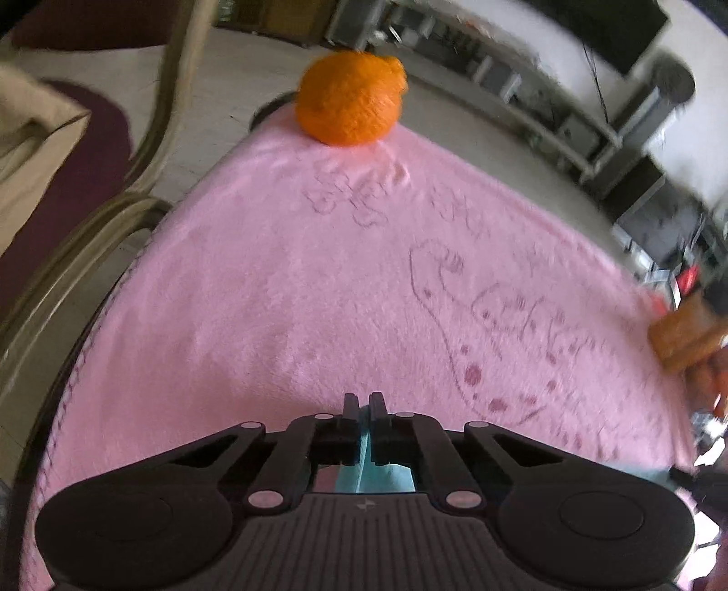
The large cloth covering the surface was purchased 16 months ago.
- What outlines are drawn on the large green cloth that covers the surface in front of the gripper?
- The cloth is pink, not green; it shows dinosaur outlines.
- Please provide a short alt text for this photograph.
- A black gripper is positioned over a pink cloth with faint dinosaur outlines, with a round orange object at the far end.
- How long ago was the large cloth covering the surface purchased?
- 16 months ago
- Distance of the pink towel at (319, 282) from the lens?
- 19.9 centimetres
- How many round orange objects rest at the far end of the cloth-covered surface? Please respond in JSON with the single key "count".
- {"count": 1}
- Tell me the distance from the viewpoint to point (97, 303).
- 14.8 centimetres
